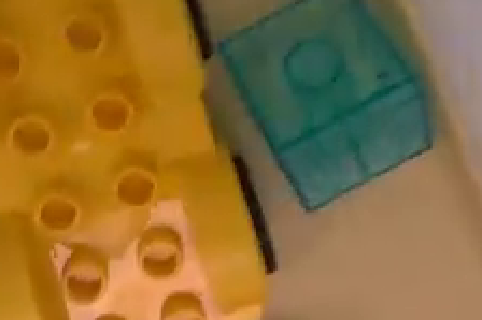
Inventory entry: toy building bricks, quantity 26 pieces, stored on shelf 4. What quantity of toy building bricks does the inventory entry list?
The entry lists 26 pieces.
In the real world, how wide is the teal translucent brick near column 332, row 89, in cm? Just the number.
3.7
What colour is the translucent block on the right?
Teal, or blue-green
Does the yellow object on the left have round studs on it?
Yes, the yellow object has round studs on it.
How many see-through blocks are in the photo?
Just one
